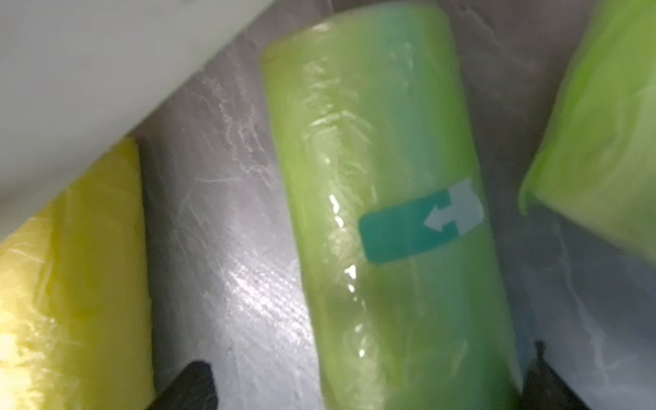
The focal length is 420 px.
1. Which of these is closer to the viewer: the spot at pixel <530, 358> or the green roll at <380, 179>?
The green roll at <380, 179>.
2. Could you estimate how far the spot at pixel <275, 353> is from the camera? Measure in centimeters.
15.8cm.
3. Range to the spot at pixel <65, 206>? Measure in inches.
5.3in.
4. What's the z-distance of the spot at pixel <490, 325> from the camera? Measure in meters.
0.093m.
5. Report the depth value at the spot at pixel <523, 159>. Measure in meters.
0.117m.
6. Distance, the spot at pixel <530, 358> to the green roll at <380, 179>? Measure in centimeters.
7.8cm.
